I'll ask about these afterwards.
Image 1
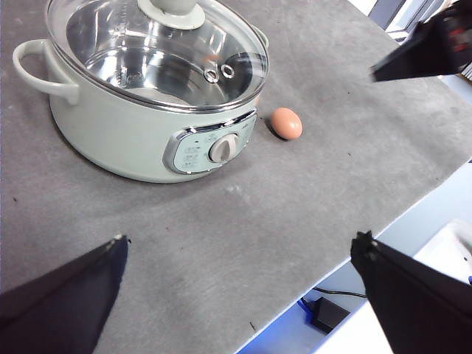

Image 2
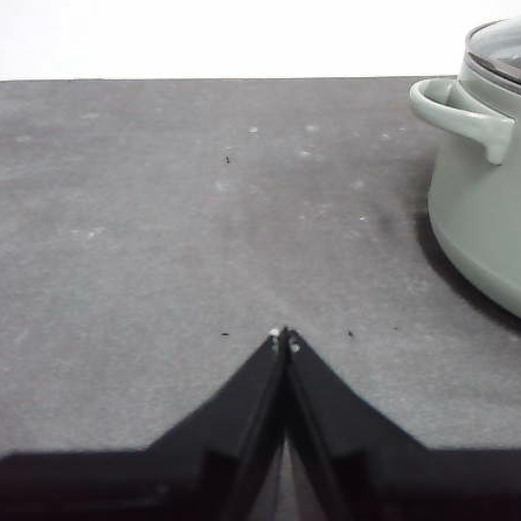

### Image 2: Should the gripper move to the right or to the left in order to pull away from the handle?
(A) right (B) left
B

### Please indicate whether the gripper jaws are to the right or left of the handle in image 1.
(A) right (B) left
A

